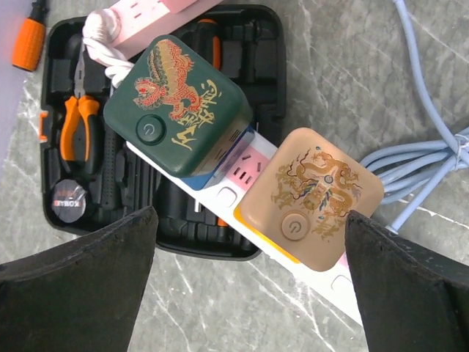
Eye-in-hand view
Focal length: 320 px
If two balls were rolled at equal speed straight from the camera, one to the dark green cube plug and one to the white power strip, which object would be hit first, the dark green cube plug or the white power strip? the dark green cube plug
If the photo were rotated 90 degrees clockwise, which would be further left: the dark green cube plug or the white power strip? the white power strip
Which is safer from a crop that removes the top part of the photo, the white power strip or the dark green cube plug? the white power strip
